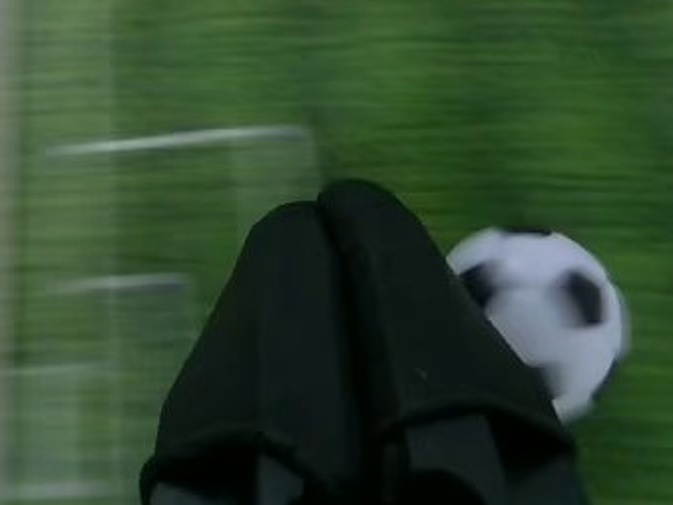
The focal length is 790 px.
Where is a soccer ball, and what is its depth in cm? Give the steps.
Position in the image: (550, 299)
Endpoints: (499, 230), (607, 377)
Apparent size = sqrt((607 - 499)^2 + (377 - 230)^2) = 182 px
Actual size: about 2.3 cm
Depth = focal length * actual size / apparent size = 790 * 2.3 / 182 = 10.0 cm
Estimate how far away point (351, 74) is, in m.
0.13
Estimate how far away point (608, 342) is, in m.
0.10
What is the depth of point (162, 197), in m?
0.12
